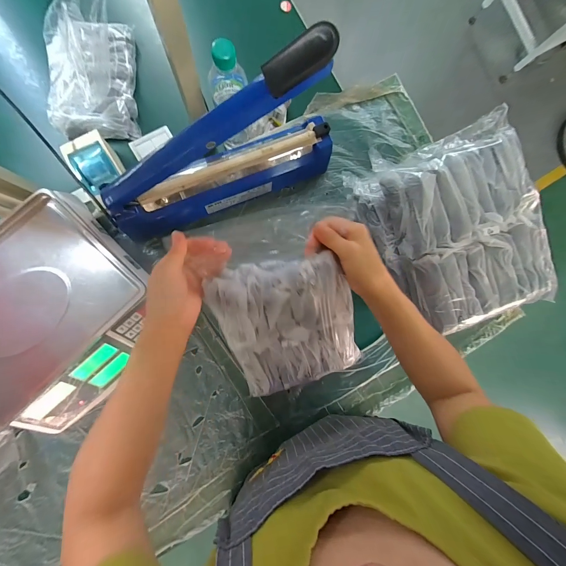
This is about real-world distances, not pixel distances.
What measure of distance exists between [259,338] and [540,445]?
0.321 meters

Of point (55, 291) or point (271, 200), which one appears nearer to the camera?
point (55, 291)

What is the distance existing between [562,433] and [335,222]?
6.696ft

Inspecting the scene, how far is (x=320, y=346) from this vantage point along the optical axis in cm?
43.2

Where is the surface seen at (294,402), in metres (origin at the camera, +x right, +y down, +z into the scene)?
(0.022, 0.236, 0.516)

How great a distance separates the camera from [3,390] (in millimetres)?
354

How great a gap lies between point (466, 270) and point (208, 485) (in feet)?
1.879

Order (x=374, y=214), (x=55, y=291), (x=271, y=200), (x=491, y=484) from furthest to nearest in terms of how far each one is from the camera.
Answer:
(x=271, y=200) > (x=374, y=214) > (x=55, y=291) > (x=491, y=484)

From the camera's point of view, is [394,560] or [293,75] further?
[293,75]

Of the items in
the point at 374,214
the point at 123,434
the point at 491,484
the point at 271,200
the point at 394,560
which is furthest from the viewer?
the point at 271,200

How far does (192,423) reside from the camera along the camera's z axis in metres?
0.490

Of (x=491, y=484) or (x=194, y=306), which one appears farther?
(x=194, y=306)

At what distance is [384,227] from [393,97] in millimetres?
340

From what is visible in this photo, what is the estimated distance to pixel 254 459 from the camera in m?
0.502

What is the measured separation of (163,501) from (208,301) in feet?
1.377

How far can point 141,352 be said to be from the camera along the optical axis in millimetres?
274

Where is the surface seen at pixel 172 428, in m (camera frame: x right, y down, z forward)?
(-0.204, 0.269, 0.486)

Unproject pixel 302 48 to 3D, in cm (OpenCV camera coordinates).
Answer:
(2.0, -24.1, 26.9)

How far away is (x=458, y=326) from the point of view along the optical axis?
0.377 meters

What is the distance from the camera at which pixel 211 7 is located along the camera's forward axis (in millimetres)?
644

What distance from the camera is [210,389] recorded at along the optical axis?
0.497 meters

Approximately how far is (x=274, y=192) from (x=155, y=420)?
0.425 m

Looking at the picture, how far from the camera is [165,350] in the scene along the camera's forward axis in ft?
0.930
